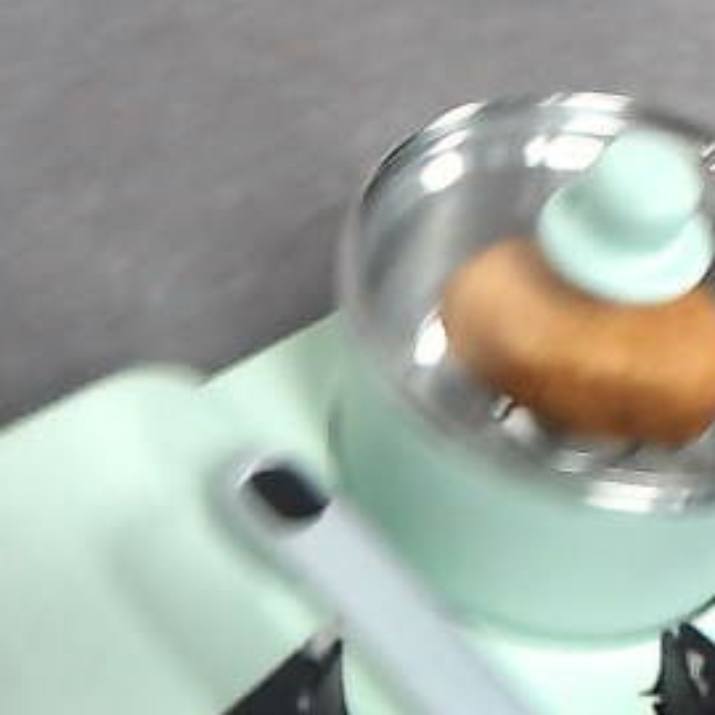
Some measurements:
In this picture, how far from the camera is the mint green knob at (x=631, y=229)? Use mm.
323
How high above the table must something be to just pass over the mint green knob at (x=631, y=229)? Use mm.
186
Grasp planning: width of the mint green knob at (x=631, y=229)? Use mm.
45
